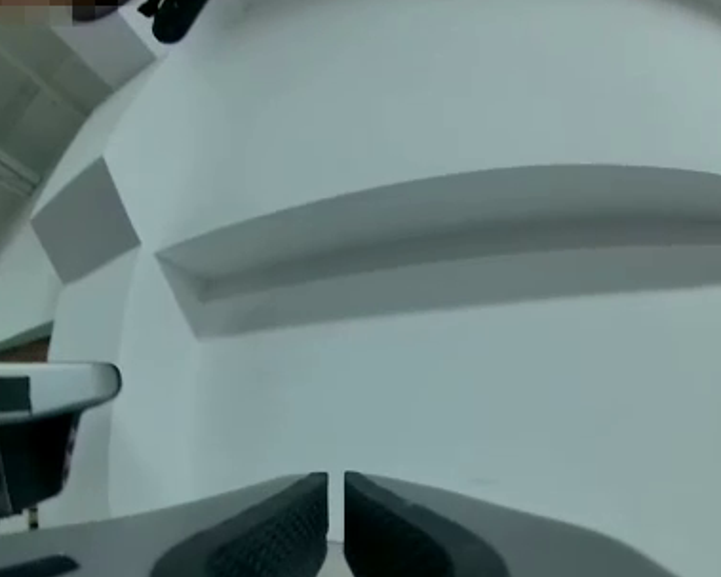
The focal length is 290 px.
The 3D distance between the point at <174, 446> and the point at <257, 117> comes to 64 cm.
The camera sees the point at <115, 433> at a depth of 30 cm.
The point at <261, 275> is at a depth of 57 cm.
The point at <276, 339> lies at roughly 50 cm from the camera.
